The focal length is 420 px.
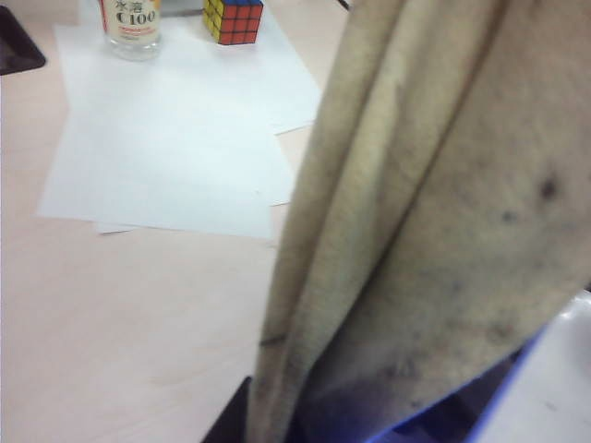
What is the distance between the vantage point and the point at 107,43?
45.6cm

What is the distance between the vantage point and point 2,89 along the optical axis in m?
0.38

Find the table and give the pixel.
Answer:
[111, 305]

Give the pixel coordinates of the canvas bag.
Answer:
(443, 212)

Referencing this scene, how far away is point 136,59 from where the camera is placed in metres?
0.45
